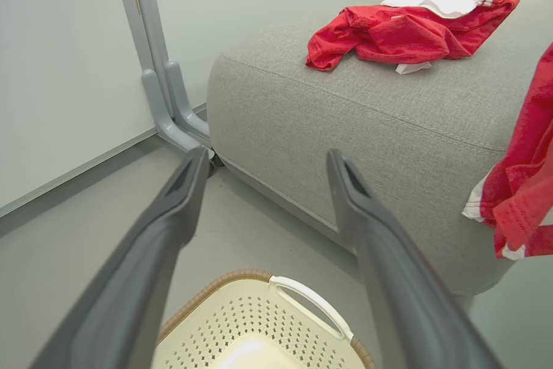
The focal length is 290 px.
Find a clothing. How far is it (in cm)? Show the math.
Location: (397, 34)
Endpoints: (309, 40), (497, 27)
Apparent size = sqrt((497 - 309)^2 + (40 - 27)^2) = 188 px
Physical size: about 26.8 cm
Distance from the camera = focal length * physical size / apparent size = 290 * 26.8 / 188 = 41.3 cm
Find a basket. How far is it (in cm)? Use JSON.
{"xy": [243, 327], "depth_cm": 46.9}
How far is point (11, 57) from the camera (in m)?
0.526
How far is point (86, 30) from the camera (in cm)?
60.3
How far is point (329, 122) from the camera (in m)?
0.425
